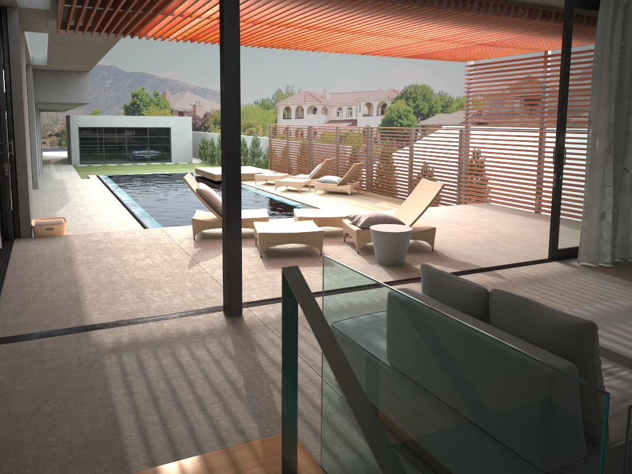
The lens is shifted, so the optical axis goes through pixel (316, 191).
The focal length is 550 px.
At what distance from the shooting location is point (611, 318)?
368 centimetres

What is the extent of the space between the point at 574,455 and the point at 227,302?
11.0 ft

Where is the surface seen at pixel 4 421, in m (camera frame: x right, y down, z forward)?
(-1.61, 1.19, 2.81)

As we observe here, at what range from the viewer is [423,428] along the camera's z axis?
1.75m

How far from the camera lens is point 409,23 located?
6771mm

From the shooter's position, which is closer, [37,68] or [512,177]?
[512,177]

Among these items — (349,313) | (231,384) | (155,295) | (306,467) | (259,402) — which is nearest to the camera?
(349,313)

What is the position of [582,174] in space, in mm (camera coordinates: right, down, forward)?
(3105, -196, 6344)

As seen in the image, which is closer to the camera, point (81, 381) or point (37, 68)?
point (81, 381)

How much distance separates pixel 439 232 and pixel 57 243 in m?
5.16

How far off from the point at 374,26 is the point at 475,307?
546cm

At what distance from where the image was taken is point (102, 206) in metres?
11.8

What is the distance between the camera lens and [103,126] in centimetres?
3115

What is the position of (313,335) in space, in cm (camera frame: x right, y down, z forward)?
(-2, 105, 398)

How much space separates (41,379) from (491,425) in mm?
2824

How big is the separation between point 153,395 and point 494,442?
219cm

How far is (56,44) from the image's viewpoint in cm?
1037

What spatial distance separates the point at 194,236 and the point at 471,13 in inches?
172

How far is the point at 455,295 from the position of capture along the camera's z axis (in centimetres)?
239

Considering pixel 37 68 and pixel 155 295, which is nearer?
pixel 155 295

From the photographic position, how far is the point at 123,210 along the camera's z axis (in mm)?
11356

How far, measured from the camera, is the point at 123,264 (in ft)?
19.6

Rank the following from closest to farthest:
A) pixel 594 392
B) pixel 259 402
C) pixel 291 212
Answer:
pixel 594 392, pixel 259 402, pixel 291 212
